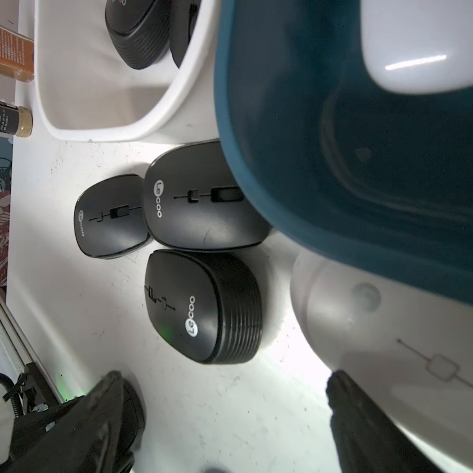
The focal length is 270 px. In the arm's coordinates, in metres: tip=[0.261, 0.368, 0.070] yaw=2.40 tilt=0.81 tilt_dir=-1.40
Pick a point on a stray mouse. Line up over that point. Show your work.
Stray mouse: at (203, 299)
Going straight down, the gripper lands at: (297, 337)
Offset right in the image ≈ -0.037 m
Offset up in the image ≈ 0.019 m
Image right, in the arm's axes = (cos(yaw), sin(yaw)) = (cos(2.40), sin(2.40)) = (-0.737, 0.675)
Image up, in the arm's axes = (-sin(yaw), cos(yaw)) = (-0.675, -0.737)
Move = offset right * image right + offset up * image up = -0.037 * (-0.737, 0.675) + 0.019 * (-0.675, -0.737) = (0.014, -0.039) m
Target = tip + move = (0.261, 0.368) + (0.014, -0.039) = (0.275, 0.329) m
Length of the move = sqrt(0.014^2 + (-0.039)^2) = 0.041 m
Lined up before moving (within 0.02 m)? 0.041 >= 0.02, so no
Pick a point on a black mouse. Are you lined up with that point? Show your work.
Black mouse: at (200, 215)
Going straight down, the gripper lands at: (297, 337)
Offset right in the image ≈ -0.041 m
Offset up in the image ≈ 0.060 m
Image right, in the arm's axes = (cos(yaw), sin(yaw)) = (cos(2.40), sin(2.40)) = (-0.737, 0.675)
Image up, in the arm's axes = (-sin(yaw), cos(yaw)) = (-0.675, -0.737)
Move = offset right * image right + offset up * image up = -0.041 * (-0.737, 0.675) + 0.060 * (-0.675, -0.737) = (-0.010, -0.072) m
Target = tip + move = (0.261, 0.368) + (-0.010, -0.072) = (0.251, 0.296) m
Length of the move = sqrt((-0.010)^2 + (-0.072)^2) = 0.073 m
Lined up (within 0.02 m)? 0.073 >= 0.02, so no
